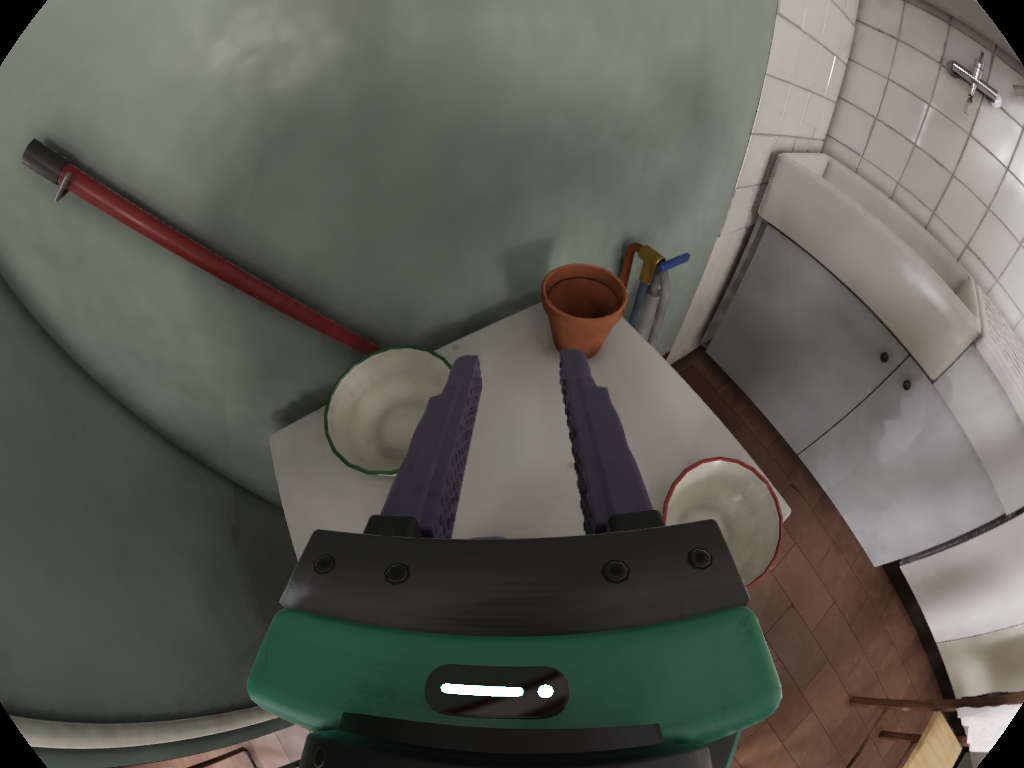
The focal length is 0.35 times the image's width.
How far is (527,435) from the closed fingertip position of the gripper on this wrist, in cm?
28.3

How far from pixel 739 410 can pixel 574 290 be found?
109.4 cm

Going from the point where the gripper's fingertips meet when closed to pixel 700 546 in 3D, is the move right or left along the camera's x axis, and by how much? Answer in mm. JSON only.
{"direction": "right", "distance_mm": 29}

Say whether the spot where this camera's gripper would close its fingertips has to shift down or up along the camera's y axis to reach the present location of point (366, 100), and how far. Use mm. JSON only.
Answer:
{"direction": "up", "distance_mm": 275}

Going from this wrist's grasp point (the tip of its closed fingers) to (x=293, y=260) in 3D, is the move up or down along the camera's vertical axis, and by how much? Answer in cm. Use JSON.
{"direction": "up", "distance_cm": 13.6}

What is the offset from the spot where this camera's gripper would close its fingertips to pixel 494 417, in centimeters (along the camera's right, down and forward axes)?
(-2.6, 4.9, 29.0)

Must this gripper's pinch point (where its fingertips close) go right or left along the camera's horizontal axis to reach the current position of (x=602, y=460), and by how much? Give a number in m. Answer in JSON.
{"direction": "right", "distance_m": 0.020}

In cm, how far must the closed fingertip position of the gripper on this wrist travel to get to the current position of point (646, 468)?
30.8

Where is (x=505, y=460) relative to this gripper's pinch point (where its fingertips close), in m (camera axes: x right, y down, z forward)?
(-0.011, 0.098, 0.257)

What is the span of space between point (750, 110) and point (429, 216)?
72.2cm

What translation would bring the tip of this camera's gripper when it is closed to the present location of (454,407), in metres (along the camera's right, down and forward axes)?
(-0.024, 0.015, -0.043)

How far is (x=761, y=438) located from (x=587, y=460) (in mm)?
1406

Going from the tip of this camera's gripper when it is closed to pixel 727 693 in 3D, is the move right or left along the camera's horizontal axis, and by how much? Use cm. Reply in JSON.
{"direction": "right", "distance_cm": 2.5}

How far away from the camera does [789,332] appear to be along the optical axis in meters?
0.875

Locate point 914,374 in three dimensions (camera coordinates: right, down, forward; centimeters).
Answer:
(101.8, -2.4, 50.8)

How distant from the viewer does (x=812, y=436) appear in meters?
0.914

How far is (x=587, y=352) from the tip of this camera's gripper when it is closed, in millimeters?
331

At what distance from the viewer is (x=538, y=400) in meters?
0.469

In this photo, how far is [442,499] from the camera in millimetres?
87

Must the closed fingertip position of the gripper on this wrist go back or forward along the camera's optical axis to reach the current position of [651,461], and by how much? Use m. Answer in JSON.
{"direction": "forward", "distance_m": 0.245}
